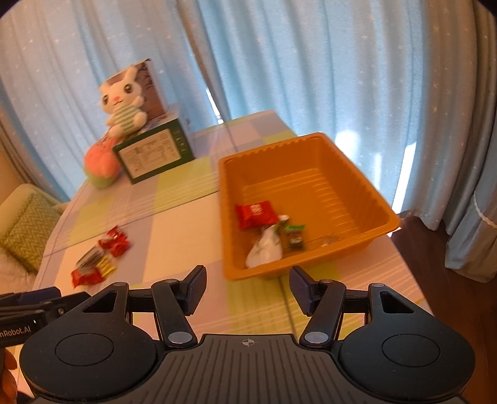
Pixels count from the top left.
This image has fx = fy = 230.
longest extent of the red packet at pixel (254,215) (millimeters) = 57
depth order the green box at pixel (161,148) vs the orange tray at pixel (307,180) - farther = green box
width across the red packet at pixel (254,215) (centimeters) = 3.5
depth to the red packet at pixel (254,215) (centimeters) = 34.3
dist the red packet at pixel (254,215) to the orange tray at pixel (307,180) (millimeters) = 152
